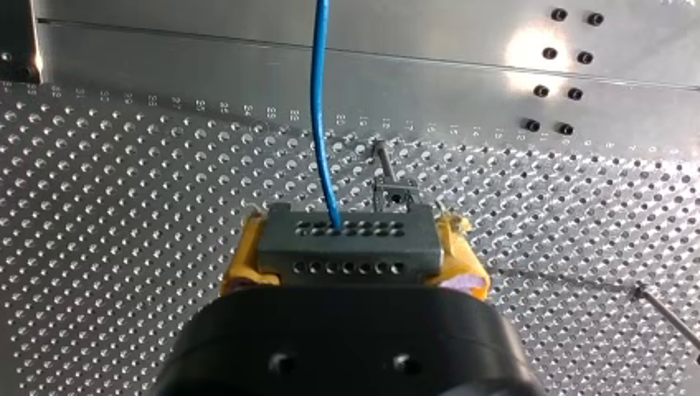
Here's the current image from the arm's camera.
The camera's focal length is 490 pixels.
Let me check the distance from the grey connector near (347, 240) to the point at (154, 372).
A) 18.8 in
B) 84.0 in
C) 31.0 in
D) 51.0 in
A
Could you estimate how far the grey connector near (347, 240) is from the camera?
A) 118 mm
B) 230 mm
A
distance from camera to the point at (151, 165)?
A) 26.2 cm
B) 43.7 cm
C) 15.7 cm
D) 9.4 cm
B
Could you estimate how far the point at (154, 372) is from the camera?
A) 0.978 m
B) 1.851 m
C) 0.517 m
C
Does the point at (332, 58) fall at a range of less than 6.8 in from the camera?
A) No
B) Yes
A
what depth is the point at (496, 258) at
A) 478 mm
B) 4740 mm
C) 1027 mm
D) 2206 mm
A
